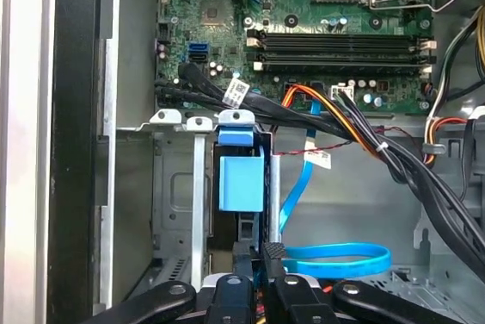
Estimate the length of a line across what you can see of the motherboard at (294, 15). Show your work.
Real size: about 24.2 cm
Opposite edges: (158, 15), (431, 15)
Size in the image = 431 - 158 = 273 px
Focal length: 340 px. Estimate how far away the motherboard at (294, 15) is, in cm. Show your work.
Distance from the camera = focal length * real size / size in the image = 340 * 24.2 / 273 = 30.1 cm
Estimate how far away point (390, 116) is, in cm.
30.4
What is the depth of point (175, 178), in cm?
31.9
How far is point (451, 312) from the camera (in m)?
0.251
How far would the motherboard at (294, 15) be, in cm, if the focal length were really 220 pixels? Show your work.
Distance from the camera = focal length * real size / size in the image = 220 * 24.2 / 273 = 19.5 cm
